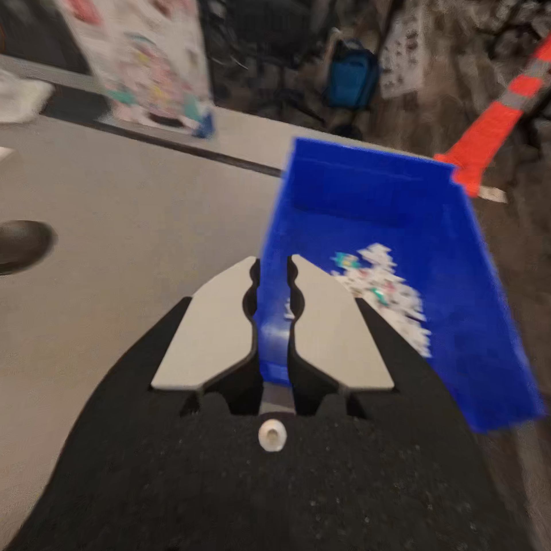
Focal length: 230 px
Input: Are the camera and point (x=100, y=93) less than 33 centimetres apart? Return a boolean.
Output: False
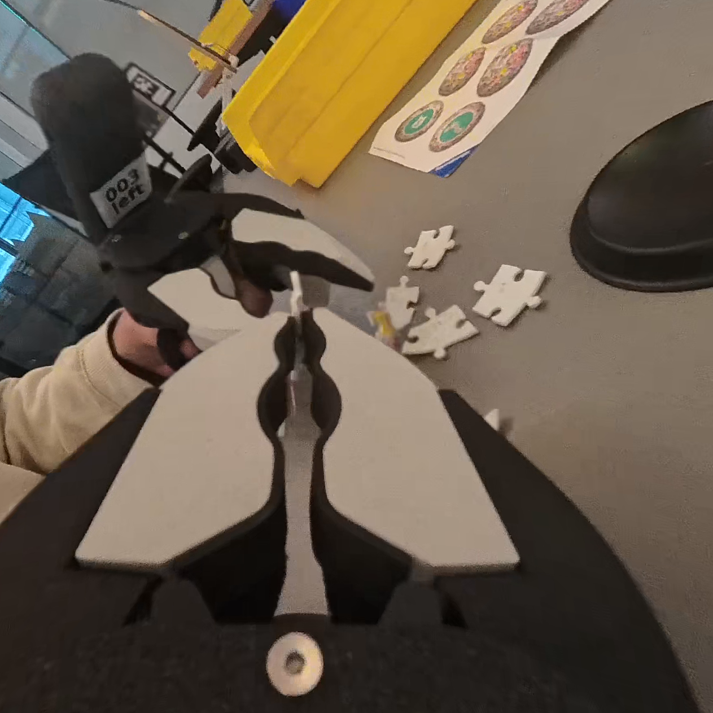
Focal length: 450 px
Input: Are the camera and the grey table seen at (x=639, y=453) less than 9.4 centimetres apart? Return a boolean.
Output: False
